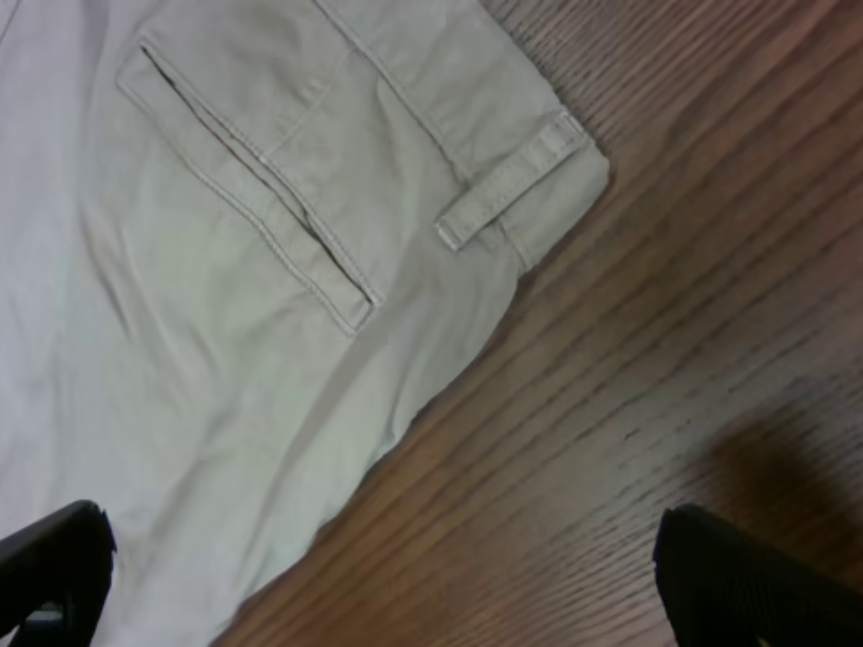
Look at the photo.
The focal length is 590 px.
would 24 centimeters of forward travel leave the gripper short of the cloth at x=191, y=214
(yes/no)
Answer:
No
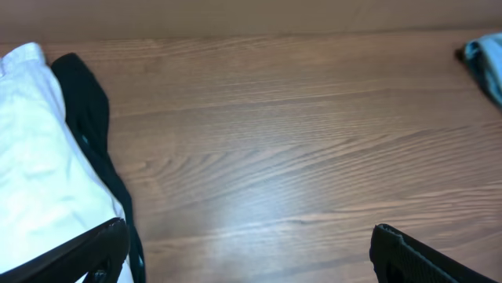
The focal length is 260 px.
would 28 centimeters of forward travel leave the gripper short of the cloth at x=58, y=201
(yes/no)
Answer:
No
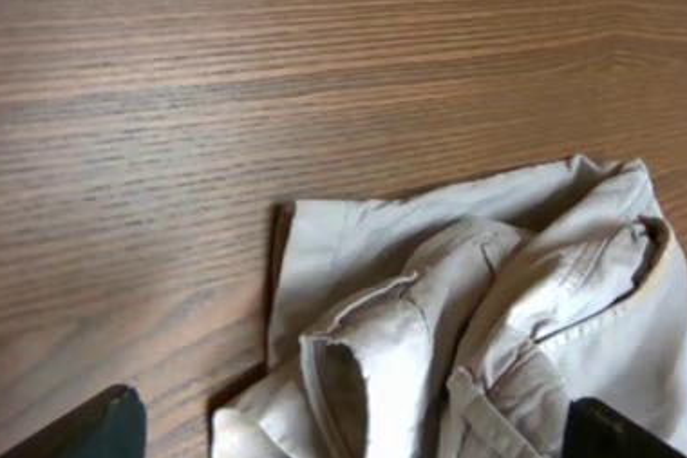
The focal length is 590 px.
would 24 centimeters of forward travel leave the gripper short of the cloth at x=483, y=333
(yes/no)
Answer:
No
